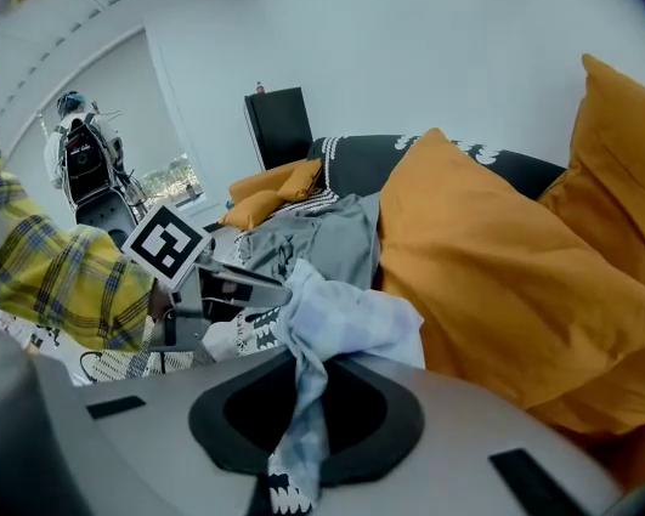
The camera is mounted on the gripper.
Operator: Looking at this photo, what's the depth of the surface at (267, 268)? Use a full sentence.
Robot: The estimated depth of the surface at (267, 268) from the camera is 51 centimetres.
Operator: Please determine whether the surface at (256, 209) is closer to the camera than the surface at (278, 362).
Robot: no
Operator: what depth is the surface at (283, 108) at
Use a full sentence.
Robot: The distance from the camera to the surface at (283, 108) is 103 centimetres.
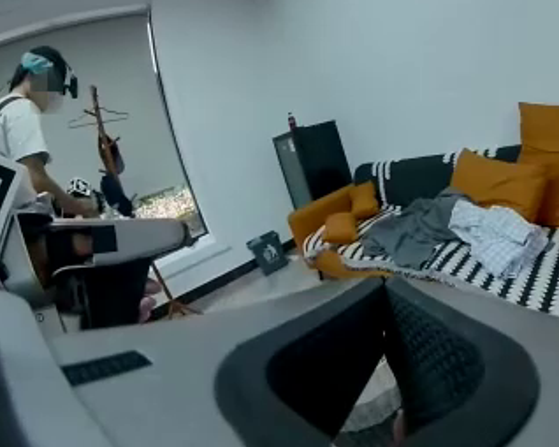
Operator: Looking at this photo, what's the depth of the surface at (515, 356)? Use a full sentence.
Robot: The estimated depth of the surface at (515, 356) from the camera is 5 centimetres.
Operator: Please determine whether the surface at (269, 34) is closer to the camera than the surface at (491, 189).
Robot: no
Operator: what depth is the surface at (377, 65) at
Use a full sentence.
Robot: The distance from the camera to the surface at (377, 65) is 132 centimetres.
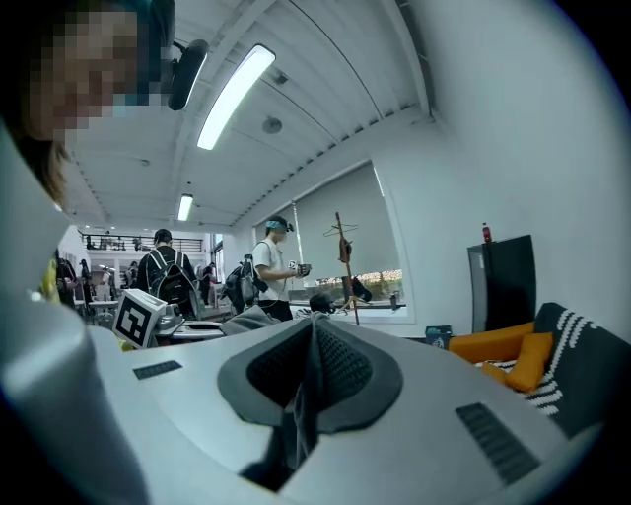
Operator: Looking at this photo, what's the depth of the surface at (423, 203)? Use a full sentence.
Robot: The estimated depth of the surface at (423, 203) from the camera is 139 centimetres.
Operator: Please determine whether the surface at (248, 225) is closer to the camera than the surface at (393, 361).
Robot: no
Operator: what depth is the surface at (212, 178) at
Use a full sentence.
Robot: The distance from the camera to the surface at (212, 178) is 219 centimetres.
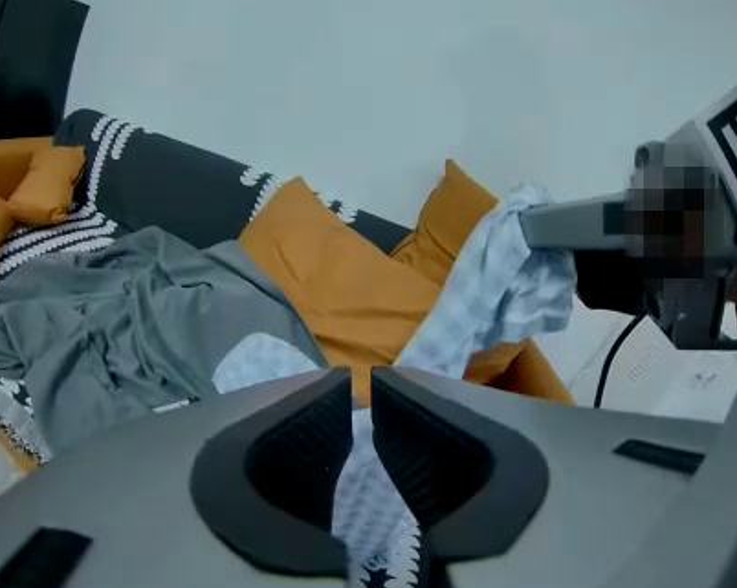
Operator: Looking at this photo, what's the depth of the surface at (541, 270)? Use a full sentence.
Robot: The estimated depth of the surface at (541, 270) from the camera is 17 centimetres.
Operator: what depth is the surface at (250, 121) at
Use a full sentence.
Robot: The distance from the camera to the surface at (250, 121) is 59 centimetres.
